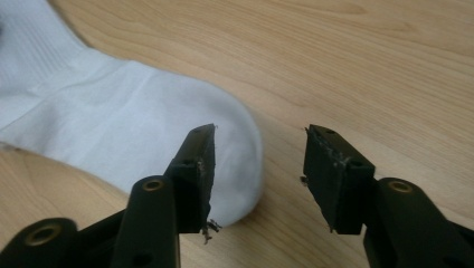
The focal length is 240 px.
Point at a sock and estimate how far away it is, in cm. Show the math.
Position in the image: (101, 112)
Edge pixels: (98, 176), (143, 65)
Size in pixels = √((143 − 98)² + (176 − 65)²) = 120 px
Physical size ≈ 8.5 cm
Distance from the camera = focal length × physical size / size in pixels = 240 × 8.5 / 120 = 17.0 cm
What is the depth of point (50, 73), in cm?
18.6
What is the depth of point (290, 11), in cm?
19.1
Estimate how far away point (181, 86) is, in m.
0.171
